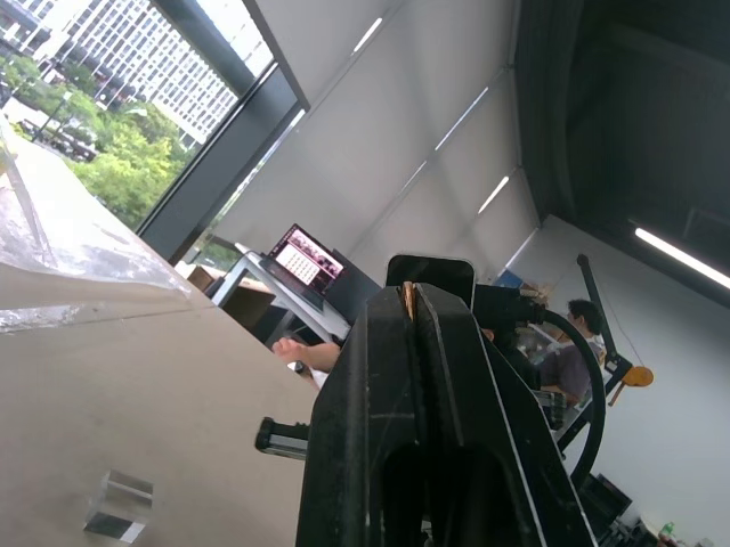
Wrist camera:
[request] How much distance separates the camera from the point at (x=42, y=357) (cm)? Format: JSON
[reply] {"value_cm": 33.4}
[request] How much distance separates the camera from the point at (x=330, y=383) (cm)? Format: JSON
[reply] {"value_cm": 7.2}
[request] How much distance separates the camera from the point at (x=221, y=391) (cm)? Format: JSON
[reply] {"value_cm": 49.5}
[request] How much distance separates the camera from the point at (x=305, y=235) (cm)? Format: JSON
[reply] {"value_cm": 136.1}
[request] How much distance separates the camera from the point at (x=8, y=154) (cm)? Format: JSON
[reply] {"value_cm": 39.4}
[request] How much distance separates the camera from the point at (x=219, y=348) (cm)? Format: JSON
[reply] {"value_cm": 59.9}
